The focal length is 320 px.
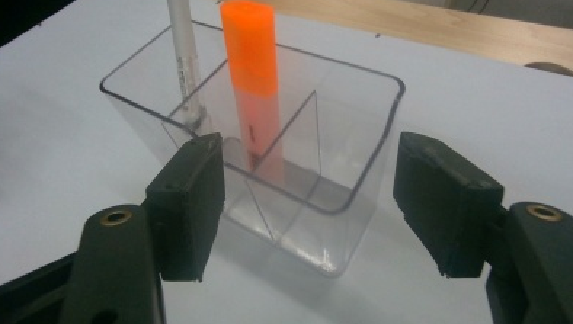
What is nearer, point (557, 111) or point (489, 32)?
point (557, 111)

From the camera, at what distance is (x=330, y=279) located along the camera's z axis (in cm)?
18.4

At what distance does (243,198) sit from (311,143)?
6.0 cm

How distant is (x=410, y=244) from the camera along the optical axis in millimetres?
190

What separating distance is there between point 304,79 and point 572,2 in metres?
1.939

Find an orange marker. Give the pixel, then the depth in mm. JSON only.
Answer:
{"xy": [252, 77], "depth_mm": 150}

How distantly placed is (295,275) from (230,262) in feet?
0.136

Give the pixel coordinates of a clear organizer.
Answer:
(284,173)

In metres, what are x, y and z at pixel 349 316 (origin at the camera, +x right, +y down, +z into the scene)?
(0.034, 0.084, 0.172)

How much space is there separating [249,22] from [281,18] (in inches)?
9.27

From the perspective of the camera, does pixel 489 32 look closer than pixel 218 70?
No

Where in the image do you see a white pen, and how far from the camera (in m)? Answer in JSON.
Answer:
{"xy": [183, 55], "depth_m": 0.170}

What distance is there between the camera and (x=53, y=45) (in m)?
0.364

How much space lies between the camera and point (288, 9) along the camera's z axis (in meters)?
0.386

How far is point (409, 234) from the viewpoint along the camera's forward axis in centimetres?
19.4

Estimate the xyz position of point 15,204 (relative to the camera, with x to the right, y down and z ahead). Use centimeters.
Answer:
(-20.6, 3.2, 23.8)

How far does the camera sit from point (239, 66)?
14.7 cm

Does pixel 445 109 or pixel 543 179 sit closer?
pixel 543 179

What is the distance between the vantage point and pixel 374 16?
36.0cm

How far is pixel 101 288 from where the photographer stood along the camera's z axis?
0.172ft
